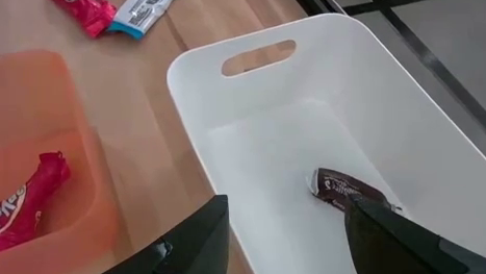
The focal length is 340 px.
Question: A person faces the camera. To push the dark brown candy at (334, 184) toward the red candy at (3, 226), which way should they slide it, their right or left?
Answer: right

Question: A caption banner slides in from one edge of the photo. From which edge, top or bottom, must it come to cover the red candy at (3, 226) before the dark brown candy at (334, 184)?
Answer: bottom

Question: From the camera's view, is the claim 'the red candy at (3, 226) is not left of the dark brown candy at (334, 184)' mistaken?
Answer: yes

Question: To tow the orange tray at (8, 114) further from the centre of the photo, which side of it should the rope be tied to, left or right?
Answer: left

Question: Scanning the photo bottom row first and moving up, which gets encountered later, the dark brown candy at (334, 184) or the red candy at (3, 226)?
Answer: the dark brown candy

